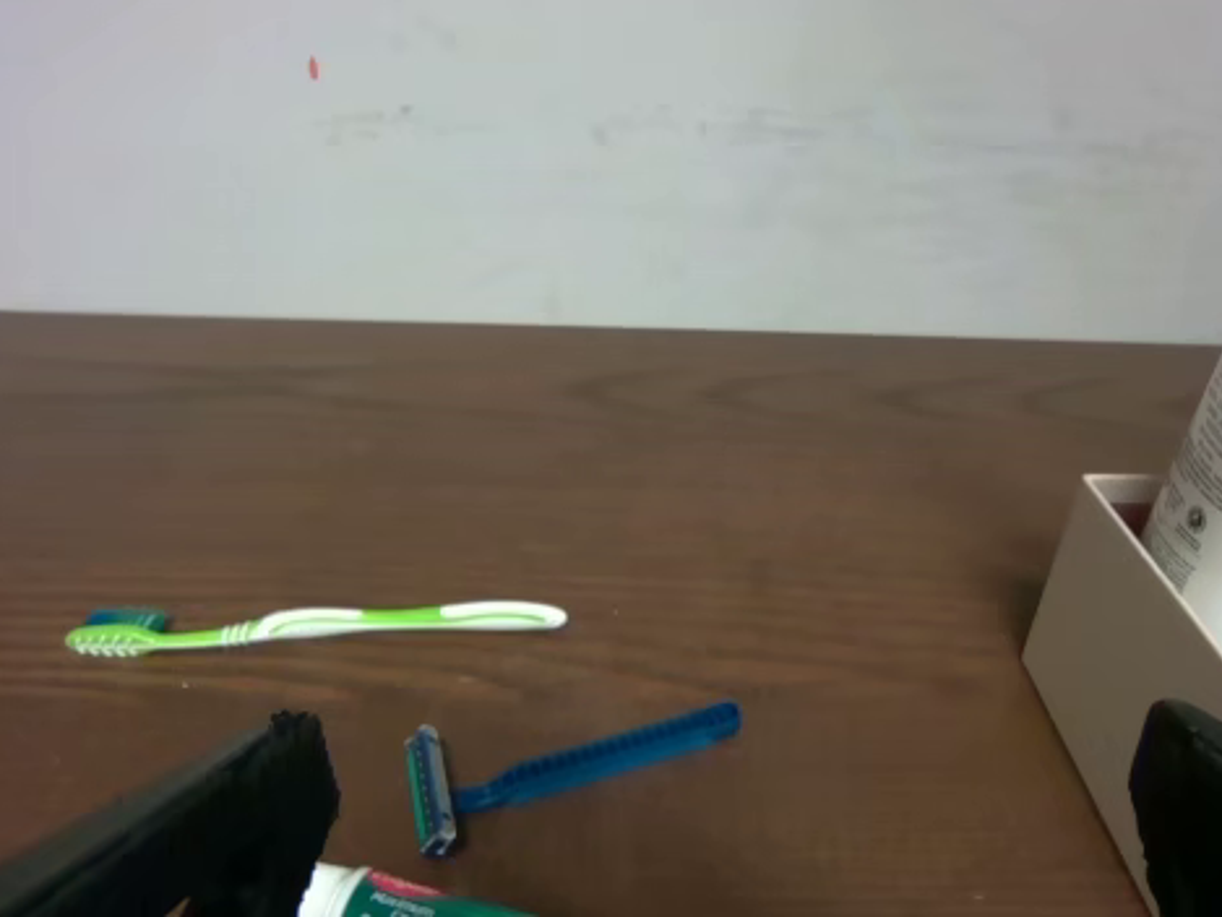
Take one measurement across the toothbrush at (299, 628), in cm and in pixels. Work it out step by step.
Actual span ≈ 19.2 cm
Edge pixels: (68, 634), (563, 622)
Apparent span = sqrt((563 - 68)^2 + (634 - 622)^2) = 495 px
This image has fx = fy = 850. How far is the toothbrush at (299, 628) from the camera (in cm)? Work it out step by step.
Distance = focal length * actual span / apparent span = 850 * 19.2 / 495 = 33.0 cm
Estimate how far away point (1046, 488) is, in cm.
46.8
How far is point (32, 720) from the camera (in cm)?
29.6
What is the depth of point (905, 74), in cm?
54.1
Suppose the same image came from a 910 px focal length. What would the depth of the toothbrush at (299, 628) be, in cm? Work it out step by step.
Distance = focal length * actual span / apparent span = 910 * 19.2 / 495 = 35.3 cm
